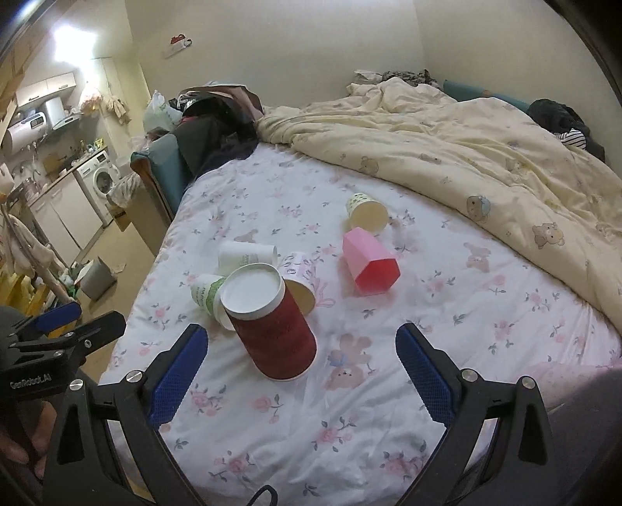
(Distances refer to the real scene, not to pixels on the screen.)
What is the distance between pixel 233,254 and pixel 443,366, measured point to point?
About 12.6 in.

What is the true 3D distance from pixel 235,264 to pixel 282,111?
~40.1 in

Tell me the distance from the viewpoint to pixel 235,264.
The depth is 13.6 in.

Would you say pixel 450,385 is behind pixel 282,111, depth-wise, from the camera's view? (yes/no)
no

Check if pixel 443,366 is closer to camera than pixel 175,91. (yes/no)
yes

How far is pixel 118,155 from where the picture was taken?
The camera is 83.3 in from pixel 118,155.

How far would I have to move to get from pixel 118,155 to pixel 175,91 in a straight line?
Best guess: 61.7 in.

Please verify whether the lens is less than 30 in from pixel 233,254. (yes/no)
yes

